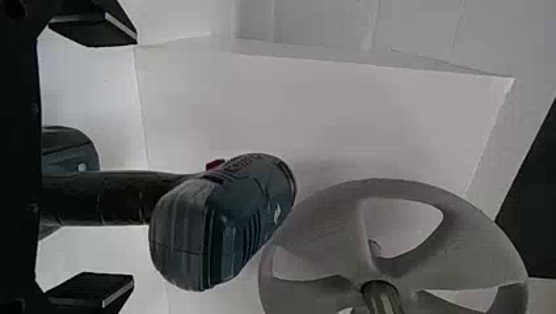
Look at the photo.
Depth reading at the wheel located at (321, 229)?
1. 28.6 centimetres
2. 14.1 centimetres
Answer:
1. 28.6 centimetres
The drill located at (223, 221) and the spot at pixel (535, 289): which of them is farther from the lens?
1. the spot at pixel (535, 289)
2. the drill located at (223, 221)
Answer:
1. the spot at pixel (535, 289)
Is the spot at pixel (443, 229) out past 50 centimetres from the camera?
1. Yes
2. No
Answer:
2. No
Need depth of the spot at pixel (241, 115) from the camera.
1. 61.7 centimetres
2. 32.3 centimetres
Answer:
2. 32.3 centimetres
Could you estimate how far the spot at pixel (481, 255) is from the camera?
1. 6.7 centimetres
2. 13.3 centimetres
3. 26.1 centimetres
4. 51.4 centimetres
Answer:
3. 26.1 centimetres
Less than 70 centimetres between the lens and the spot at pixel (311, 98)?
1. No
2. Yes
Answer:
2. Yes
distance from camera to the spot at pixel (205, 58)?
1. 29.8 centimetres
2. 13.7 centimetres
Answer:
1. 29.8 centimetres
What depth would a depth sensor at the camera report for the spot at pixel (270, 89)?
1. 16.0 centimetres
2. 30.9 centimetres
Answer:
2. 30.9 centimetres
